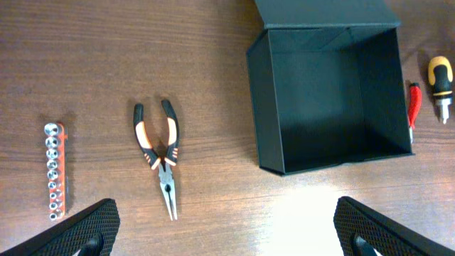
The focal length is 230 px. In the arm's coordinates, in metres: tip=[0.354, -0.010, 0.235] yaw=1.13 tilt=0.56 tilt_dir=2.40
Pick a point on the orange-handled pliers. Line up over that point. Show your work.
Orange-handled pliers: pixel (155, 161)
Going straight down, the gripper lands at: (196, 163)
Gap right in the image: about -0.054 m
Gap up in the image: about 0.005 m
Image right, in the arm's axes = (cos(yaw), sin(yaw)) = (cos(1.13), sin(1.13)) = (0.427, 0.904)
Image up, in the arm's axes = (-sin(yaw), cos(yaw)) = (-0.904, 0.427)
Move = gap right * image right + gap up * image up = -0.054 * (0.427, 0.904) + 0.005 * (-0.904, 0.427) = (-0.028, -0.047) m
Target = tip + move = (0.354, -0.010) + (-0.028, -0.047) = (0.326, -0.057) m
Length of the move = sqrt((-0.028)^2 + (-0.047)^2) = 0.055 m
Lined up already (within 0.02 m)? 0.055 >= 0.02, so no
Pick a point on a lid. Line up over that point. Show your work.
Lid: pixel (285, 13)
Going straight down, the gripper lands at: (196, 163)
Gap right in the image: about 0.106 m
Gap up in the image: about 0.195 m
Image right, in the arm's axes = (cos(yaw), sin(yaw)) = (cos(1.13), sin(1.13)) = (0.427, 0.904)
Image up, in the arm's axes = (-sin(yaw), cos(yaw)) = (-0.904, 0.427)
Move = gap right * image right + gap up * image up = 0.106 * (0.427, 0.904) + 0.195 * (-0.904, 0.427) = (-0.131, 0.179) m
Target = tip + move = (0.354, -0.010) + (-0.131, 0.179) = (0.223, 0.169) m
Length of the move = sqrt((-0.131)^2 + 0.179^2) = 0.222 m
Lined up already (within 0.02 m)? 0.222 >= 0.02, so no
